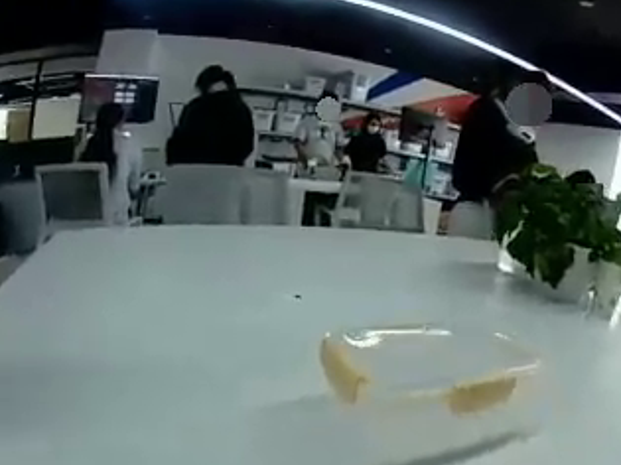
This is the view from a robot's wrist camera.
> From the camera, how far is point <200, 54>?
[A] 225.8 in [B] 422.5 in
[A]
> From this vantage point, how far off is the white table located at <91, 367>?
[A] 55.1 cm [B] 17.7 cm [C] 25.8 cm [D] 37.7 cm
[D]
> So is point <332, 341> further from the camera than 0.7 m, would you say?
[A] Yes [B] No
[B]
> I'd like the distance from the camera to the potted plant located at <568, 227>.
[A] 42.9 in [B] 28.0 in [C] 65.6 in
[B]
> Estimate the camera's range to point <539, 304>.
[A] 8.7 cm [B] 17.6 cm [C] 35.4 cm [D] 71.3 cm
[D]
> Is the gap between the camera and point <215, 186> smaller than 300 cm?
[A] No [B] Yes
[B]
